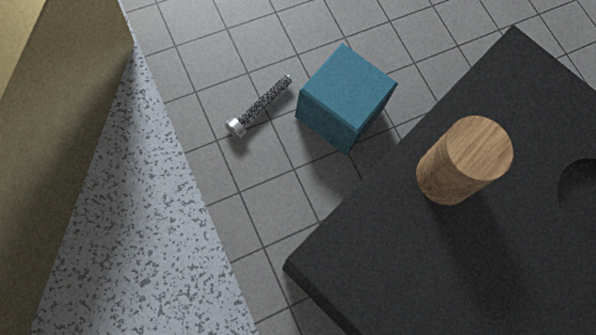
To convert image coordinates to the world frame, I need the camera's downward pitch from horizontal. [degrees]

~72°

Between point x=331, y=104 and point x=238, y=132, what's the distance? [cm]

~5 cm

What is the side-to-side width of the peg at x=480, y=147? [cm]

~3 cm

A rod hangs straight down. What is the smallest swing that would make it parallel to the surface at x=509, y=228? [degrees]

~90°

